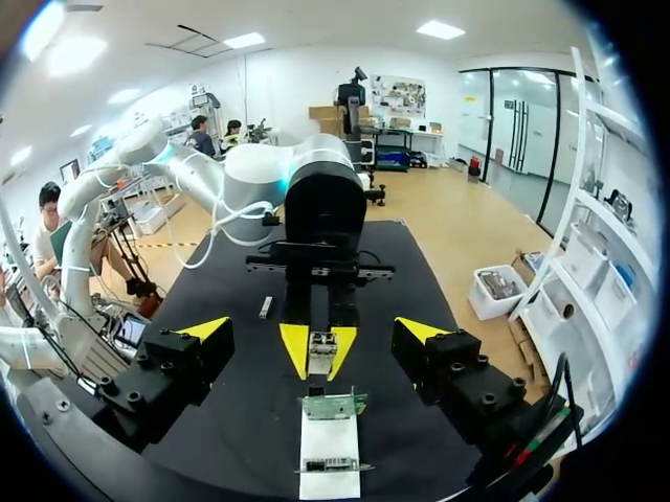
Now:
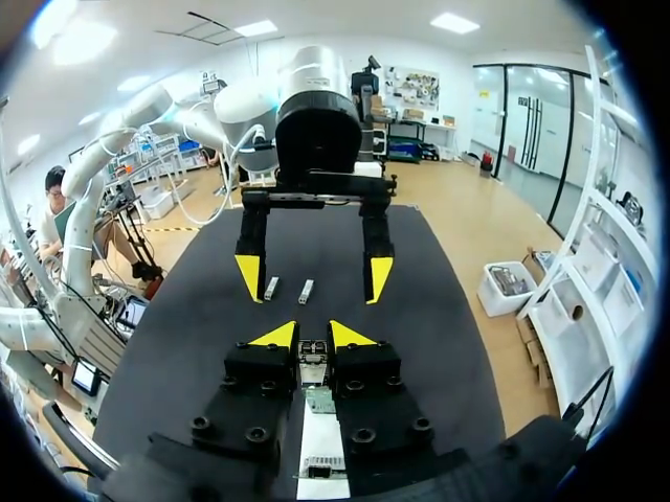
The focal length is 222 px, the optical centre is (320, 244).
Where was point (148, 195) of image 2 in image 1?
[139, 210]
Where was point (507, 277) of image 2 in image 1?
[496, 281]
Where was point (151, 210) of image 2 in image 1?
[143, 225]
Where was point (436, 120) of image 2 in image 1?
[423, 128]
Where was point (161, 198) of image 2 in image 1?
[153, 213]
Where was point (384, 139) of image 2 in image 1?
[372, 149]
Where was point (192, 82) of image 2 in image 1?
[181, 94]
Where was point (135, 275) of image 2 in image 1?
[130, 291]
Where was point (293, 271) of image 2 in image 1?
[286, 291]
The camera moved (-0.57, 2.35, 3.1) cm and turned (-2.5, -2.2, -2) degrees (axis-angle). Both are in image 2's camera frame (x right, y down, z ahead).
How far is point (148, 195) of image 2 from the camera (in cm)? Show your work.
Same point in image 1: (139, 210)
Lens distortion: too large to triangulate
Estimated depth ≈ 261.3 cm
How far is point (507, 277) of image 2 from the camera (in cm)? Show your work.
Same point in image 1: (496, 281)
Lens distortion: too large to triangulate
Estimated depth ≈ 103.0 cm
